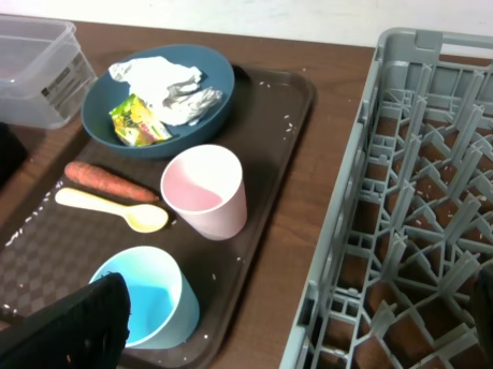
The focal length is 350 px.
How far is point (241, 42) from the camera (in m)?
0.584
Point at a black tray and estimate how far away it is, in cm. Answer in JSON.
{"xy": [40, 260], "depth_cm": 38.1}
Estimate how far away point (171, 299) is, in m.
0.339
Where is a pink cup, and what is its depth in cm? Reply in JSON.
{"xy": [202, 181], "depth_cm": 36.2}
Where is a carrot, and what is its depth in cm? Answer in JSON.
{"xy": [85, 174], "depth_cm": 41.3}
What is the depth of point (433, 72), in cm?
43.6
